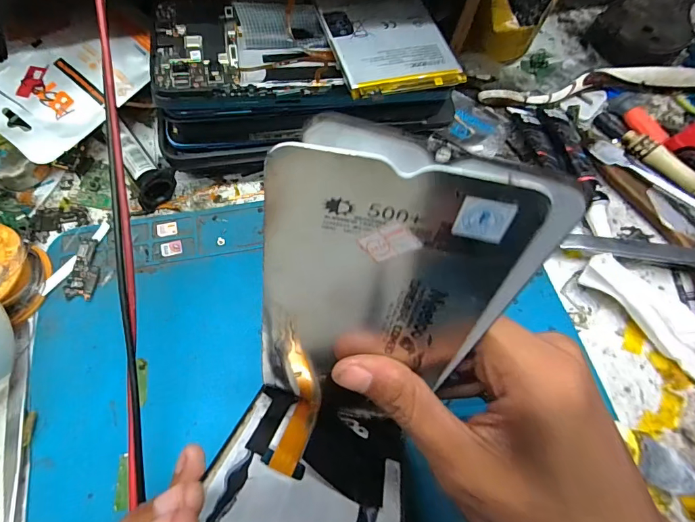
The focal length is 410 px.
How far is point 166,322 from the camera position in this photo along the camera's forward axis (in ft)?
0.768

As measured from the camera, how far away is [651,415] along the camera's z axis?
0.790ft

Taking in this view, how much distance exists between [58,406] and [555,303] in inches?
11.01

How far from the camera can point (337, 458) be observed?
18.1 centimetres

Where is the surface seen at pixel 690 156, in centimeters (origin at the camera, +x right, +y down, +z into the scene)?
(21.3, -6.8, 28.9)

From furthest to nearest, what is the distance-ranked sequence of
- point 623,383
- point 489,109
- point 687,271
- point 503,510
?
1. point 489,109
2. point 687,271
3. point 623,383
4. point 503,510

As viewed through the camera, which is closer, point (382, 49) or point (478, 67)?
point (382, 49)

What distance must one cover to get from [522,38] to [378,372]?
0.276 metres

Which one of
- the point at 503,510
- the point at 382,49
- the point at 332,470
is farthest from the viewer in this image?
the point at 382,49

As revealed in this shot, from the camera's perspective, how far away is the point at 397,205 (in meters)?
0.110

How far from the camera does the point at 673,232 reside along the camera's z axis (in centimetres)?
27.9

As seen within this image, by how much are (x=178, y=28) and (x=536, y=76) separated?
0.266m

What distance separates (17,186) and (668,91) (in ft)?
1.537

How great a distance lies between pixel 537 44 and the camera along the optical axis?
1.153ft

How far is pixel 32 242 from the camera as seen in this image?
0.765 ft

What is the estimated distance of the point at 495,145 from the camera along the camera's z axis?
0.981 feet

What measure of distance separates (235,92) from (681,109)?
0.329 m

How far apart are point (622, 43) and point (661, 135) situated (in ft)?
0.276

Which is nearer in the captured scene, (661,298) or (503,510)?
(503,510)

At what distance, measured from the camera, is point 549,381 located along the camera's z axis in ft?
0.456

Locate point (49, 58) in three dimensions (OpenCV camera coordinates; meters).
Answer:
(-0.191, -0.129, 0.235)

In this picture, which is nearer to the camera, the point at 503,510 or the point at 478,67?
the point at 503,510

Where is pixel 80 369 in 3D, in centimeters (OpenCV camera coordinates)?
(-14.6, 5.9, 21.2)
